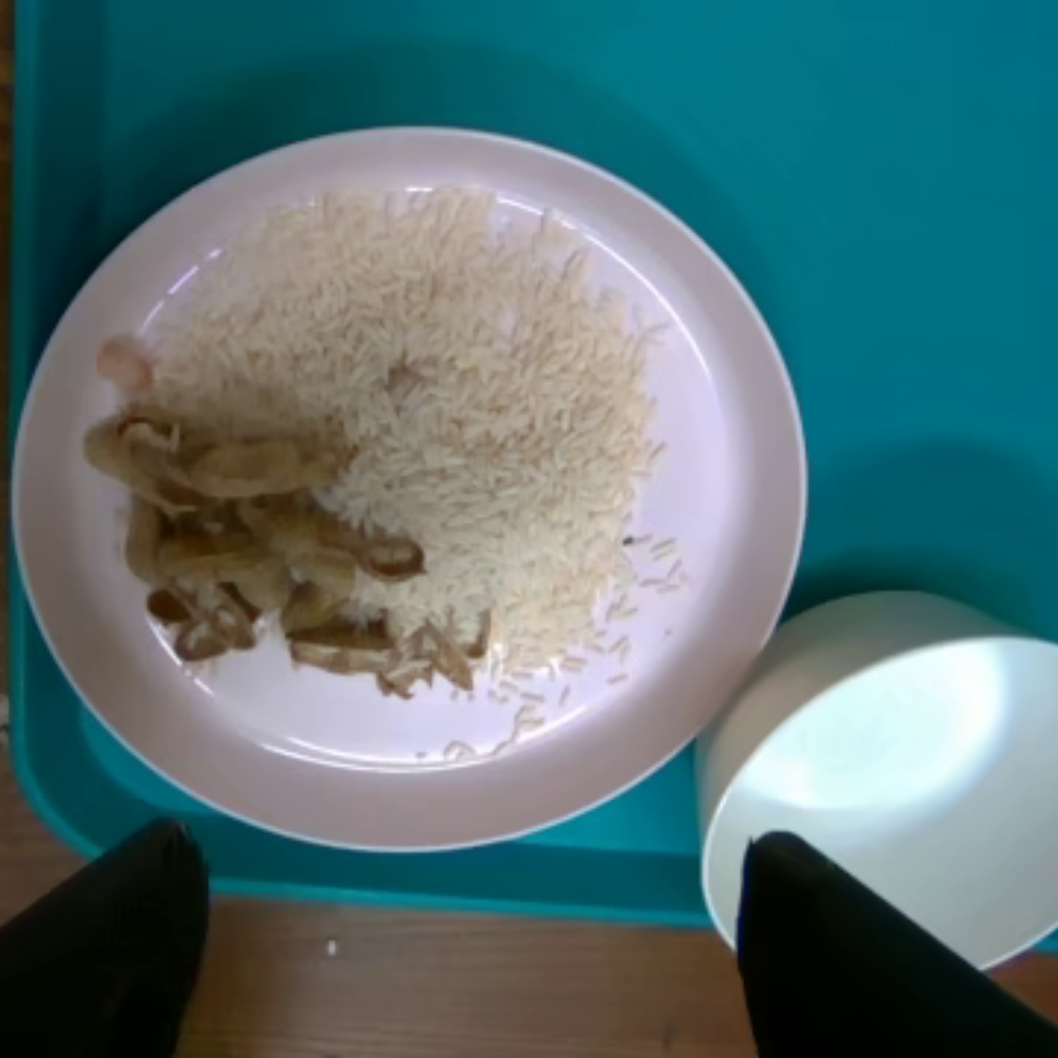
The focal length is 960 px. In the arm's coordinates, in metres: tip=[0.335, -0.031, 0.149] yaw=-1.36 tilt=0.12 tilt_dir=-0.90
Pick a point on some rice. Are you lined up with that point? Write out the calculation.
Rice: pixel (398, 327)
Where the gripper would land: (412, 448)
Gap right in the image: about -0.003 m
Gap up in the image: about 0.026 m
Image right, in the arm's axes = (cos(yaw), sin(yaw)) = (cos(-1.36), sin(-1.36)) = (0.209, -0.978)
Image up, in the arm's axes = (-sin(yaw), cos(yaw)) = (0.978, 0.209)
Move = gap right * image right + gap up * image up = -0.003 * (0.209, -0.978) + 0.026 * (0.978, 0.209) = (0.025, 0.008) m
Target = tip + move = (0.335, -0.031) + (0.025, 0.008) = (0.360, -0.023) m
Length of the move = sqrt(0.025^2 + 0.008^2) = 0.026 m
Lined up (within 0.02 m)? 0.026 >= 0.02, so no
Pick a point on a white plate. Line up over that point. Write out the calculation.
White plate: pixel (360, 768)
Where the gripper would land: (412, 448)
Gap right in the image: about -0.016 m
Gap up in the image: about -0.098 m
Image right, in the arm's axes = (cos(yaw), sin(yaw)) = (cos(-1.36), sin(-1.36)) = (0.209, -0.978)
Image up, in the arm's axes = (-sin(yaw), cos(yaw)) = (0.978, 0.209)
Move = gap right * image right + gap up * image up = -0.016 * (0.209, -0.978) + (-0.098) * (0.978, 0.209) = (-0.099, -0.005) m
Target = tip + move = (0.335, -0.031) + (-0.099, -0.005) = (0.236, -0.036) m
Length of the move = sqrt((-0.099)^2 + (-0.005)^2) = 0.099 m
Lined up before moving (within 0.02 m)? 0.099 >= 0.02, so no
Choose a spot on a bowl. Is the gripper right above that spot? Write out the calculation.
Bowl: pixel (933, 739)
Where the gripper would land: (412, 448)
Gap right in the image: about 0.157 m
Gap up in the image: about -0.100 m
Image right, in the arm's axes = (cos(yaw), sin(yaw)) = (cos(-1.36), sin(-1.36)) = (0.209, -0.978)
Image up, in the arm's axes = (-sin(yaw), cos(yaw)) = (0.978, 0.209)
Move = gap right * image right + gap up * image up = 0.157 * (0.209, -0.978) + (-0.100) * (0.978, 0.209) = (-0.065, -0.174) m
Target = tip + move = (0.335, -0.031) + (-0.065, -0.174) = (0.270, -0.205) m
Length of the move = sqrt((-0.065)^2 + (-0.174)^2) = 0.186 m
Lined up (within 0.02 m)? 0.186 >= 0.02, so no
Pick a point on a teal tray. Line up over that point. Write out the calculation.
Teal tray: pixel (1050, 207)
Where the gripper would land: (412, 448)
Gap right in the image: about 0.154 m
Gap up in the image: about 0.053 m
Image right, in the arm's axes = (cos(yaw), sin(yaw)) = (cos(-1.36), sin(-1.36)) = (0.209, -0.978)
Image up, in the arm's axes = (-sin(yaw), cos(yaw)) = (0.978, 0.209)
Move = gap right * image right + gap up * image up = 0.154 * (0.209, -0.978) + 0.053 * (0.978, 0.209) = (0.084, -0.140) m
Target = tip + move = (0.335, -0.031) + (0.084, -0.140) = (0.419, -0.171) m
Length of the move = sqrt(0.084^2 + (-0.140)^2) = 0.163 m
Lined up before moving (within 0.02 m)? 0.163 >= 0.02, so no
